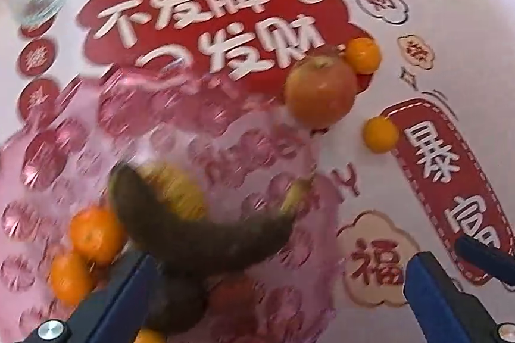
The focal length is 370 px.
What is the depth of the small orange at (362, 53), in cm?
38.9
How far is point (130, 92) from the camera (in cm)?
28.3
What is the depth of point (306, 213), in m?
0.254
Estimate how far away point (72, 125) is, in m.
0.271
